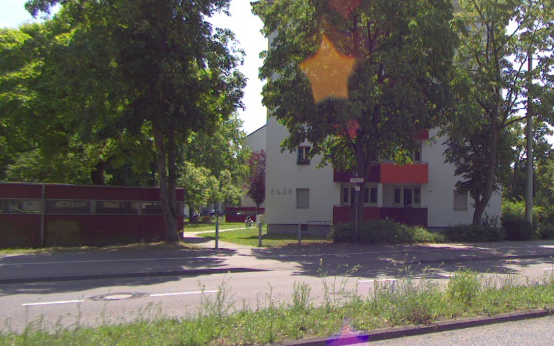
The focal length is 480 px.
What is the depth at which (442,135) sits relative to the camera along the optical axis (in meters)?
29.2

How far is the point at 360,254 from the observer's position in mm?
13856

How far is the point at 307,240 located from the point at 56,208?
903cm

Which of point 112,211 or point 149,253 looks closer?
point 149,253

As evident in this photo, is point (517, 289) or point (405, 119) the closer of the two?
point (517, 289)

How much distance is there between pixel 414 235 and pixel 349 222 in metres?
2.95

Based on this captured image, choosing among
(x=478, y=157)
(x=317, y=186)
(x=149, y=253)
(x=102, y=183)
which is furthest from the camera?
(x=317, y=186)

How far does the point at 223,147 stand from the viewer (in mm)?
66044

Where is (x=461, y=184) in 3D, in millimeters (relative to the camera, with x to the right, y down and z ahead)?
(9389, 500, 23526)

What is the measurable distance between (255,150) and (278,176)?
2844 cm

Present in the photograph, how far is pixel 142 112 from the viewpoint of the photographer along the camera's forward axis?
67.2ft

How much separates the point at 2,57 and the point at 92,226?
10.7 metres

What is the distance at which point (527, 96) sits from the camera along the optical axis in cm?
2084

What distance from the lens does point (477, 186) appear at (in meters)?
23.2

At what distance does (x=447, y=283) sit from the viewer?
650 centimetres

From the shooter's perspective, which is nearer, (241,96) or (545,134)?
(241,96)

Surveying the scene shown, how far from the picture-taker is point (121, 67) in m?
16.0

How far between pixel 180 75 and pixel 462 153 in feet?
47.4

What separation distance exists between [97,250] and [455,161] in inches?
697

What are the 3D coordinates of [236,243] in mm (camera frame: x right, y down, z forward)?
(-1254, 2148, 15775)

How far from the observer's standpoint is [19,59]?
2377 cm

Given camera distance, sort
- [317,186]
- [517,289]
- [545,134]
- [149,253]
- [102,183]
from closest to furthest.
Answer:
1. [517,289]
2. [149,253]
3. [102,183]
4. [317,186]
5. [545,134]

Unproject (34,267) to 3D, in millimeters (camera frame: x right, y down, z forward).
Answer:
(-4899, 1891, 10832)
